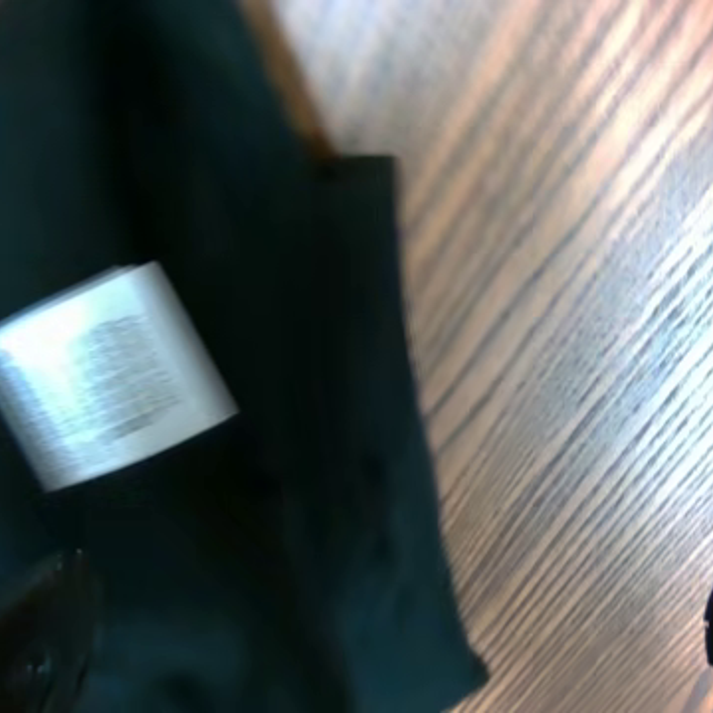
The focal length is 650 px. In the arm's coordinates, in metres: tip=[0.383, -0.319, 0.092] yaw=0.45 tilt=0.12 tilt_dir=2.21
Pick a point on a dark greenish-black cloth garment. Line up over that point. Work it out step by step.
Dark greenish-black cloth garment: at (96, 151)
Where the gripper would land: (413, 367)
Error right in the picture ≈ -0.081 m
Error up in the picture ≈ 0.058 m
Picture right, in the arm's axes = (cos(yaw), sin(yaw)) = (cos(0.45), sin(0.45)) = (0.900, 0.435)
Picture up, in the arm's axes = (-sin(yaw), cos(yaw)) = (-0.435, 0.900)
Move = error right × picture right + error up × picture up = -0.081 × (0.900, 0.435) + 0.058 × (-0.435, 0.900) = (-0.098, 0.017) m
New position = tip + move = (0.383, -0.319) + (-0.098, 0.017) = (0.285, -0.302) m
Distance to move = √((-0.098)² + 0.017²) = 0.099 m
Lined up already (within 0.02 m)? 0.099 ≥ 0.02, so no
